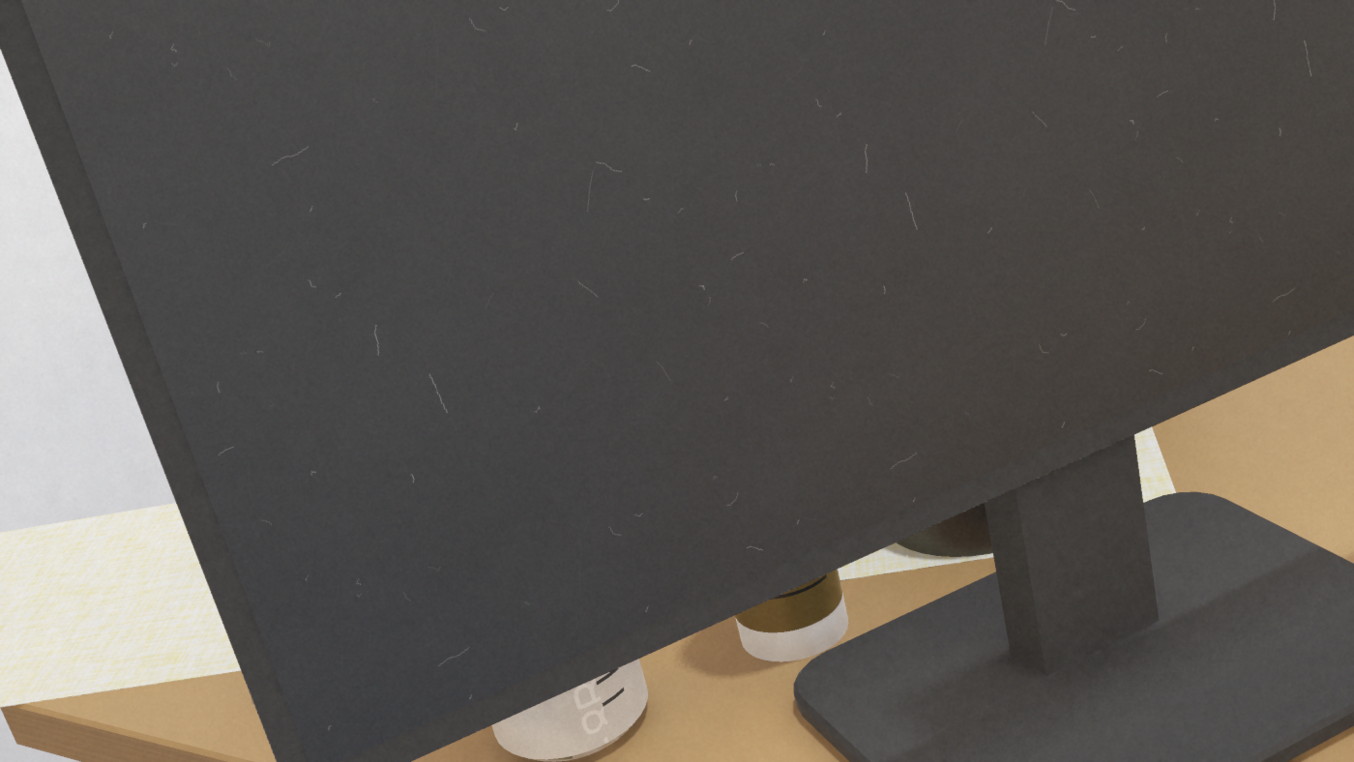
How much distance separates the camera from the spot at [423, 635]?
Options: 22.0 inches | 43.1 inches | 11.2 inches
22.0 inches
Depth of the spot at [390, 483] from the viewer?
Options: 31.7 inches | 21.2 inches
21.2 inches
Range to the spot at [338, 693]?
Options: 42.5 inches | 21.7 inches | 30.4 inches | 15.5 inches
21.7 inches
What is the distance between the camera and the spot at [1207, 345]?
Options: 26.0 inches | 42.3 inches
26.0 inches
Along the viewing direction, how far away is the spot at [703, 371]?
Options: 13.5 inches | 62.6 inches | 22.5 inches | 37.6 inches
22.5 inches
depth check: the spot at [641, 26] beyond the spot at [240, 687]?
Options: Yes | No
No
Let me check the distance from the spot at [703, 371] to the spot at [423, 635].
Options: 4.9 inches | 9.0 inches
4.9 inches
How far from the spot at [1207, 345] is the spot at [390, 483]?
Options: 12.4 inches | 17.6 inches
12.4 inches
